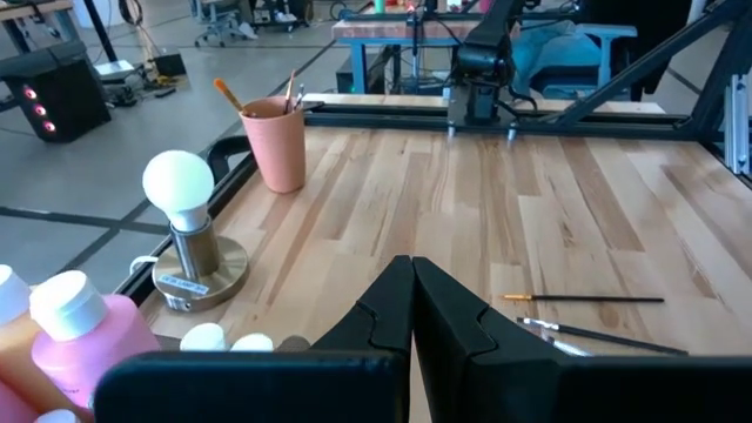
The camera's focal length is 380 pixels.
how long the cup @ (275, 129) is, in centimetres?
13.6 centimeters.

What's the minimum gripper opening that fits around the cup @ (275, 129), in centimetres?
7.4 centimeters.

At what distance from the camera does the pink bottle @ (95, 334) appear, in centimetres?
19.7 centimeters.

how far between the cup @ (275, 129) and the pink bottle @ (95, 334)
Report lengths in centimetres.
34.4 centimeters.

